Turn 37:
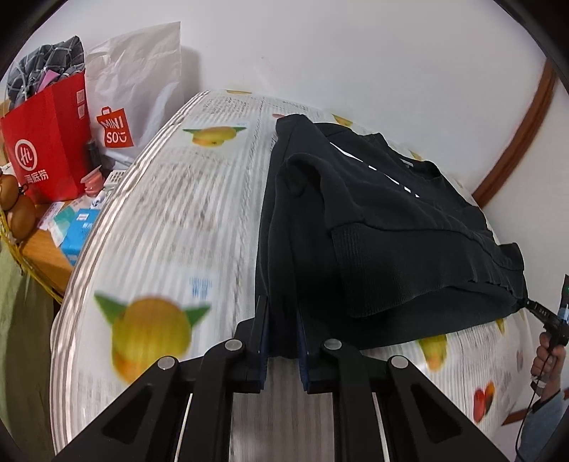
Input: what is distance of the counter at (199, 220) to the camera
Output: Roughly 17.0 centimetres
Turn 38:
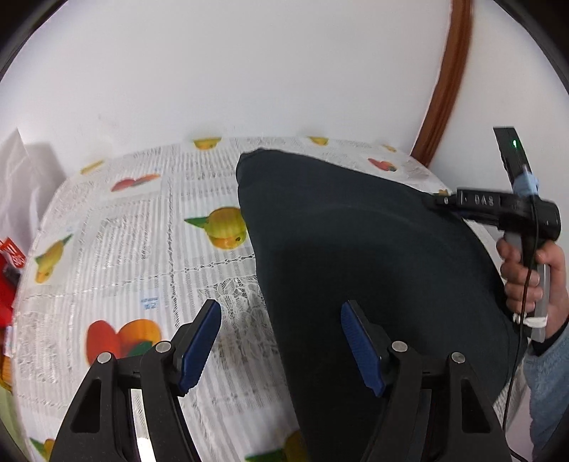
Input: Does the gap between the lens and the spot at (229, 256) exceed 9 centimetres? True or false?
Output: True
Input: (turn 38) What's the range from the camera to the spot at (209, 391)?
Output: Roughly 13.1 centimetres
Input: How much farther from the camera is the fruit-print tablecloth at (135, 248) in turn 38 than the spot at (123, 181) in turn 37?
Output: 2.7 centimetres
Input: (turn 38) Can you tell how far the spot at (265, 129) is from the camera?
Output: Roughly 41.5 centimetres
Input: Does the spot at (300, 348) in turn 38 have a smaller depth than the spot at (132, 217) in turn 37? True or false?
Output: True
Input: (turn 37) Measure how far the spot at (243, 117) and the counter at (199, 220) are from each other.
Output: Roughly 22.6 centimetres
